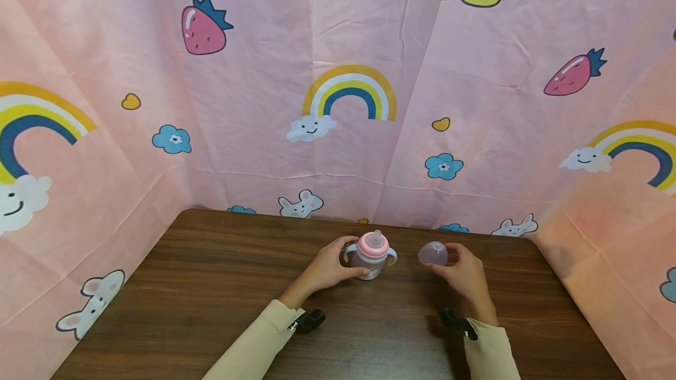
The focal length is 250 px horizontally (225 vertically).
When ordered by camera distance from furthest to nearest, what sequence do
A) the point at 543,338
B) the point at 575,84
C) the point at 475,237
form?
the point at 475,237 → the point at 543,338 → the point at 575,84

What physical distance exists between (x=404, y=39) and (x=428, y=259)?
485 millimetres

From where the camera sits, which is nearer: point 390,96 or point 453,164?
point 390,96

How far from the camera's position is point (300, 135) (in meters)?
0.523

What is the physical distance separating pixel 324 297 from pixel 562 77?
0.641 meters

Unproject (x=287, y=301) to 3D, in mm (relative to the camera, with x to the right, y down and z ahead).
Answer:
(-103, 215, 438)

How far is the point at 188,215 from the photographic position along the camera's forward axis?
2.290ft

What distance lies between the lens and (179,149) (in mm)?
601

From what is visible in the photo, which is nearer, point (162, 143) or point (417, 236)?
point (162, 143)

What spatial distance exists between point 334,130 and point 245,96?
0.185 meters

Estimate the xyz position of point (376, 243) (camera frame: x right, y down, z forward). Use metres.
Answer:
(0.057, 0.120, 0.506)

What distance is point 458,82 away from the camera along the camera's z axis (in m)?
0.448

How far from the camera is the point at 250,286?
54.5cm

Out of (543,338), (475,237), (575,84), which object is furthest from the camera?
(475,237)

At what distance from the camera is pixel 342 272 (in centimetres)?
48.6

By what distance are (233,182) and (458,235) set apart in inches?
25.06

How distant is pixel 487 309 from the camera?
0.439 metres

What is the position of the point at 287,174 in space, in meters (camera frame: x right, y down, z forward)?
(-0.144, -0.039, 0.599)

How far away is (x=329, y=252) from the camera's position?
19.80 inches

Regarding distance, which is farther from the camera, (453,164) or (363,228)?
(363,228)

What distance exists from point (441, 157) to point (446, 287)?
0.329m

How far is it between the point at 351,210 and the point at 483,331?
1.327 ft

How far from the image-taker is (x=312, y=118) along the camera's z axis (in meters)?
0.499
